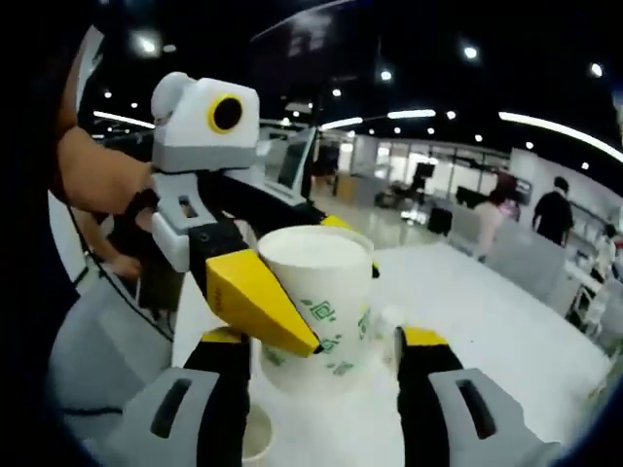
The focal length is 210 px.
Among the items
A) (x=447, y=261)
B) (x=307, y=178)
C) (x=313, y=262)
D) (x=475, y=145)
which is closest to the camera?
(x=313, y=262)

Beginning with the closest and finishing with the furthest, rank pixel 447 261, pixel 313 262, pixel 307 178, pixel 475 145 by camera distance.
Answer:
pixel 313 262, pixel 307 178, pixel 447 261, pixel 475 145

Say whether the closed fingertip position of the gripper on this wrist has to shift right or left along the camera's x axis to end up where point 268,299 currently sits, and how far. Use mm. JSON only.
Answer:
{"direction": "left", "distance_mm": 30}

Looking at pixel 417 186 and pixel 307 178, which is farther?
pixel 417 186

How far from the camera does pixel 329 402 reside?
0.23 metres

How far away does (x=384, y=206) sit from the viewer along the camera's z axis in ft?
16.98

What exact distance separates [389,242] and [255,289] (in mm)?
3311

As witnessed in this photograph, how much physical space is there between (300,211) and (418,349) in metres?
0.12

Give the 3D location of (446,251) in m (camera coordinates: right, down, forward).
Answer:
(0.624, 0.077, 0.901)

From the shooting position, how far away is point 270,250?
3.29 inches

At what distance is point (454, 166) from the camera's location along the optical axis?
4286 millimetres

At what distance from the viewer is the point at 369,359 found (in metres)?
0.32

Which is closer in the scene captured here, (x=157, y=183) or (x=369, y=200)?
(x=157, y=183)

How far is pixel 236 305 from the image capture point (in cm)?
6.7

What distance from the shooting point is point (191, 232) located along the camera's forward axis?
0.247 feet

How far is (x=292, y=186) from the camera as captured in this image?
54.4cm

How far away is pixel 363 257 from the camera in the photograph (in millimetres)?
78

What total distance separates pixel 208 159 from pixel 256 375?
0.30 metres

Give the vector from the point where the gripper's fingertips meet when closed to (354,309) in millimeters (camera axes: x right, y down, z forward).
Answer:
(2, -26, -50)

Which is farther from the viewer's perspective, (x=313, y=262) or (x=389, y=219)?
(x=389, y=219)

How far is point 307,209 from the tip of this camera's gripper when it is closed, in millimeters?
82

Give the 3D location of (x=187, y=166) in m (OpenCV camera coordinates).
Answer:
(-0.084, -0.043, 0.104)

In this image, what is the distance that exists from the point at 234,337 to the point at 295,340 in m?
0.04

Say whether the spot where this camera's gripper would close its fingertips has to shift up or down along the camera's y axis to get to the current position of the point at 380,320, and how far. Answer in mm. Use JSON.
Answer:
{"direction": "down", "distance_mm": 88}

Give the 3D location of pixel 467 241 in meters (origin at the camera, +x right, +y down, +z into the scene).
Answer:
(1.449, 0.055, 1.681)

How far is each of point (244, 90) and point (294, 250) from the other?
115 mm

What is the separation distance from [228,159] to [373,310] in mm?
440
